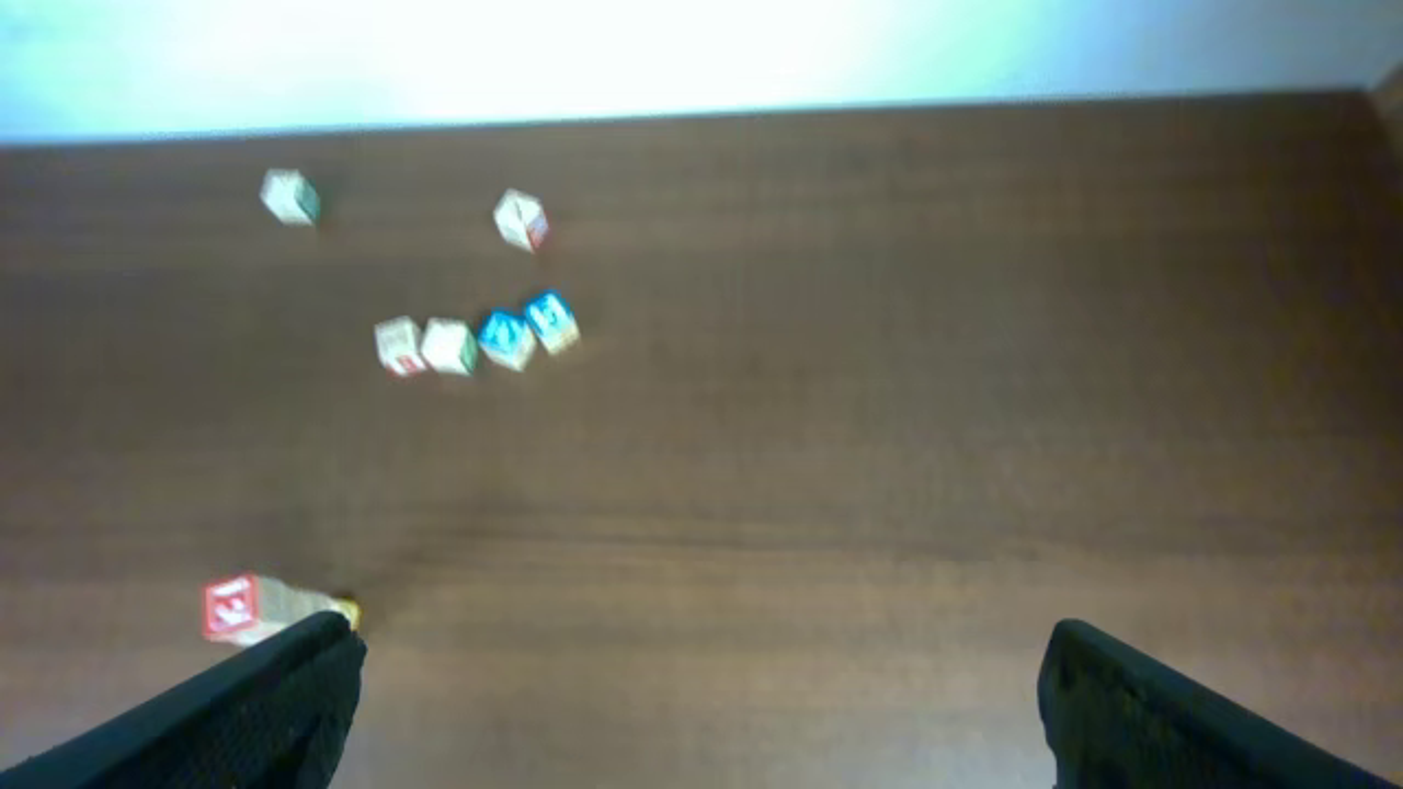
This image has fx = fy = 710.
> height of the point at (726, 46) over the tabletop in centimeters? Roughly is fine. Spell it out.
Eight centimetres.
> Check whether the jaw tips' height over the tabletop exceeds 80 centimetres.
No.
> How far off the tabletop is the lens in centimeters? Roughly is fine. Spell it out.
Fifty-two centimetres.
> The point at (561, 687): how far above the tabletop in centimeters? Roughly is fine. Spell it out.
Zero centimetres.
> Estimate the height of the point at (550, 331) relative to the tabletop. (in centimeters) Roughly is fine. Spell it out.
Three centimetres.
